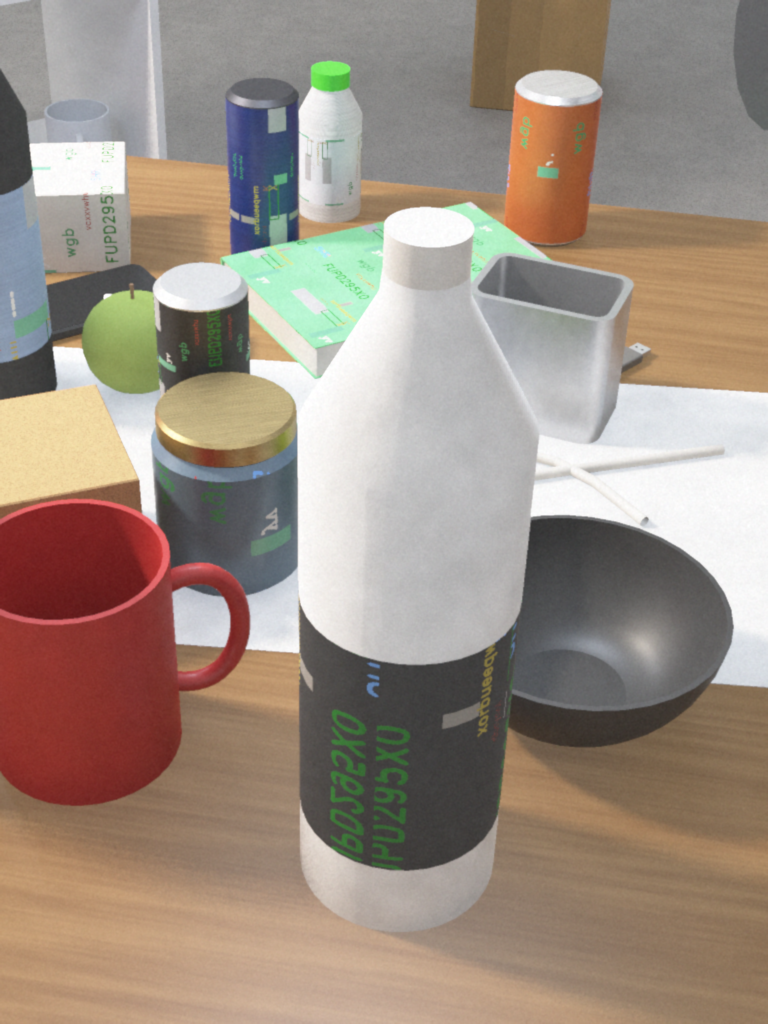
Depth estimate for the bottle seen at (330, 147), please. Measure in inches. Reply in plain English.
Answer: The bottle seen at (330, 147) sits about 46.2 inches away.
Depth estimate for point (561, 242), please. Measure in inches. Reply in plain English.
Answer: Point (561, 242) sits about 46.6 inches away.
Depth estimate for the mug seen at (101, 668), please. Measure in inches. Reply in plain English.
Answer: The mug seen at (101, 668) sits about 25.8 inches away.
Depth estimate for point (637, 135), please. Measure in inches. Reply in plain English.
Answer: Point (637, 135) sits about 116.8 inches away.
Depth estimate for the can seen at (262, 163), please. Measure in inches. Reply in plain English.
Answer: The can seen at (262, 163) sits about 42.8 inches away.
